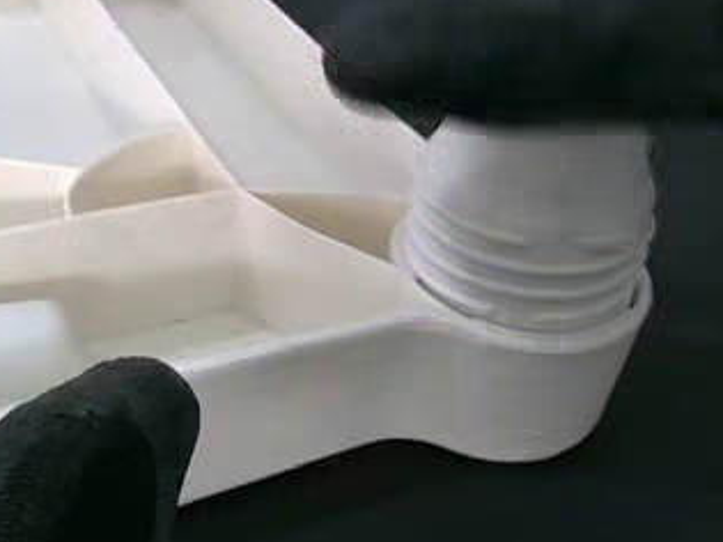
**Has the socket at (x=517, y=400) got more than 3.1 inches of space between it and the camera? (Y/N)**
Y

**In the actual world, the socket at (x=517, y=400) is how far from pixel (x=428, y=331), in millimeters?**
27

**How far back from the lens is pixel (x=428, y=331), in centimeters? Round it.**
18

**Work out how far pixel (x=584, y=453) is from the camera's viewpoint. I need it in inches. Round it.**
8

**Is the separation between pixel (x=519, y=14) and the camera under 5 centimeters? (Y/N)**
N

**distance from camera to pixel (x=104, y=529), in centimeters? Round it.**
8

